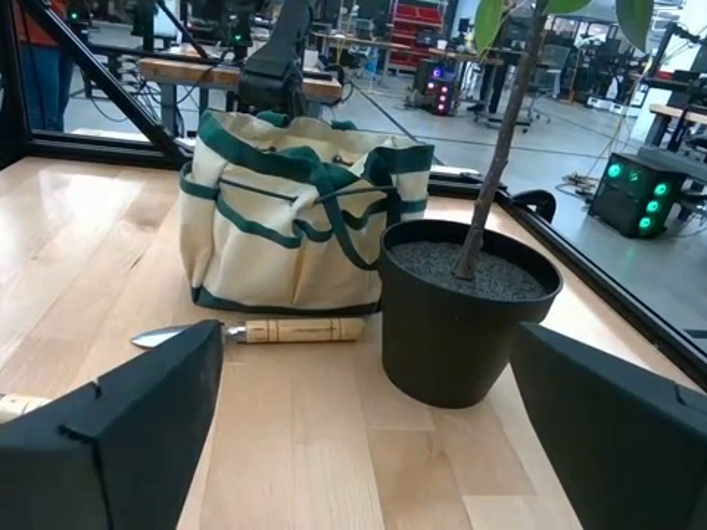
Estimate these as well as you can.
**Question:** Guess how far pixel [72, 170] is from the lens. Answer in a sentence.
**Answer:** I'd say 60.8 centimeters.

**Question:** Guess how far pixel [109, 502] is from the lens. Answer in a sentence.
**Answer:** I'd say 6.0 centimeters.

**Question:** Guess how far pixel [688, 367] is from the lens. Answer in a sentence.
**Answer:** I'd say 40.6 centimeters.

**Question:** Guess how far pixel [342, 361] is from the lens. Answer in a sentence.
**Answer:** I'd say 35.4 centimeters.

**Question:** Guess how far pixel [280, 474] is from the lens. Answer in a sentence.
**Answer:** I'd say 25.8 centimeters.

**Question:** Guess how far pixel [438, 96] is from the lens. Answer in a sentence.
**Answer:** I'd say 487.7 centimeters.

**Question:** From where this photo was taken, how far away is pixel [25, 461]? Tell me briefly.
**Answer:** About 4.4 centimeters.

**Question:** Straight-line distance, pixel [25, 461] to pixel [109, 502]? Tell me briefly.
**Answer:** About 1.9 centimeters, straight-line.

